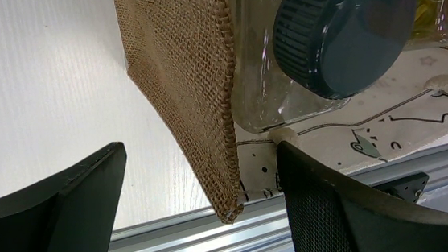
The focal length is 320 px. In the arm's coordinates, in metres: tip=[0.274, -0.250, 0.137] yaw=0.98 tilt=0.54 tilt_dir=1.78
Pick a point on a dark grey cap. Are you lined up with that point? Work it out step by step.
Dark grey cap: pixel (345, 24)
Where the gripper would land: (198, 149)
Error right in the image: about 0.012 m
Error up in the image: about 0.070 m
Image right, in the arm's axes = (cos(yaw), sin(yaw)) = (cos(0.98), sin(0.98)) = (0.557, 0.830)
Image up, in the arm's axes = (-sin(yaw), cos(yaw)) = (-0.830, 0.557)
Move = error right * image right + error up * image up = 0.012 * (0.557, 0.830) + 0.070 * (-0.830, 0.557) = (-0.051, 0.049) m
New position = tip + move = (0.274, -0.250) + (-0.051, 0.049) = (0.223, -0.201) m
Length of the move = sqrt((-0.051)^2 + 0.049^2) = 0.071 m
Lined up (within 0.02 m)? 0.071 >= 0.02, so no
